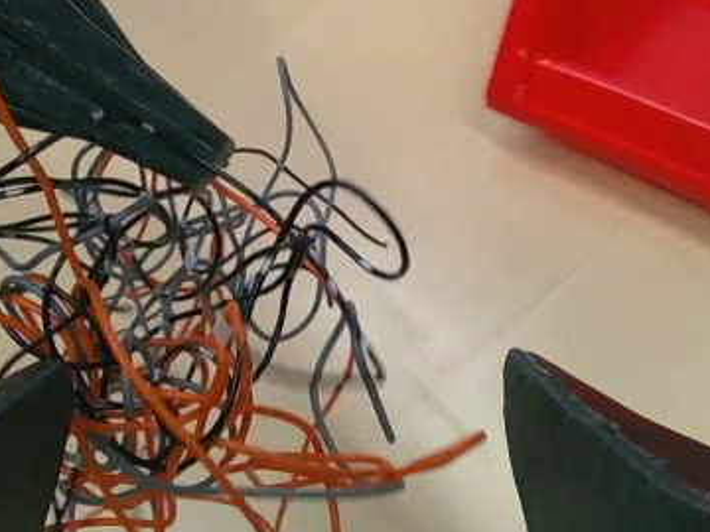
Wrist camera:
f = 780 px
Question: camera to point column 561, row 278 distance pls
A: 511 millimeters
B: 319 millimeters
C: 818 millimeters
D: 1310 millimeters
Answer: B

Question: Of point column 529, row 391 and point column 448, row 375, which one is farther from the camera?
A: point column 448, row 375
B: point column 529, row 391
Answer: A

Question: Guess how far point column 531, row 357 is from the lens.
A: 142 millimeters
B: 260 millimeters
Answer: A

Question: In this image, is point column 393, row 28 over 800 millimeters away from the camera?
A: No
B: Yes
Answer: A

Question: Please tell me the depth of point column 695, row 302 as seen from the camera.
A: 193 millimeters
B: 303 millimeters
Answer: B

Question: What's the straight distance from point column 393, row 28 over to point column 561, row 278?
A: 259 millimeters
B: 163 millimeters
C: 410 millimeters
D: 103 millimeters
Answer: B

